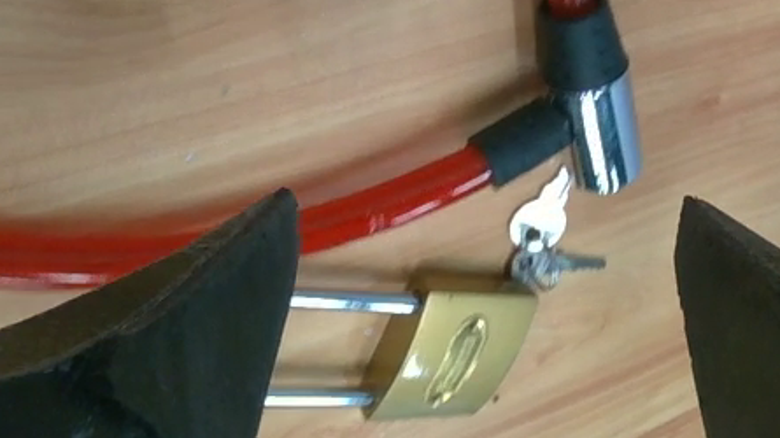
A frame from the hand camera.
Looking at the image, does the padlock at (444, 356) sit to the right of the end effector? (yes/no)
No
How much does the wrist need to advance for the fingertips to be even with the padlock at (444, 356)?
Moving straight along its axis, the tool tip reaches the level of the padlock at (444, 356) after 1.6 centimeters.
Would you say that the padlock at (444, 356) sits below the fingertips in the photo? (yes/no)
Yes.
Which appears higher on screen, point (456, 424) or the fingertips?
The fingertips are higher in the picture.
